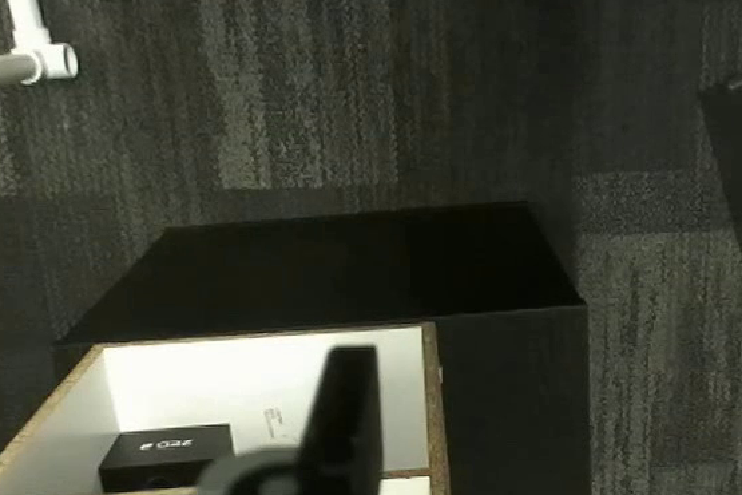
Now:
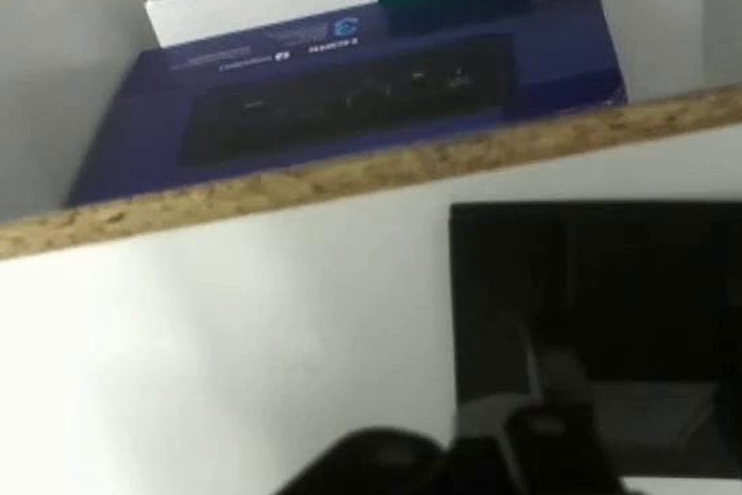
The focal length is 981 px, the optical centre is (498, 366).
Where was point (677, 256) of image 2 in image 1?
out of view
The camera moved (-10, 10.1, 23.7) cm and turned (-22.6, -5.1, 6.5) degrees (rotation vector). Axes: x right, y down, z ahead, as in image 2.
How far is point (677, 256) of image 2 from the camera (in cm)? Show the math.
Match in image 1: out of view, so can't triangulate
Estimated depth ≈ 17.6 cm
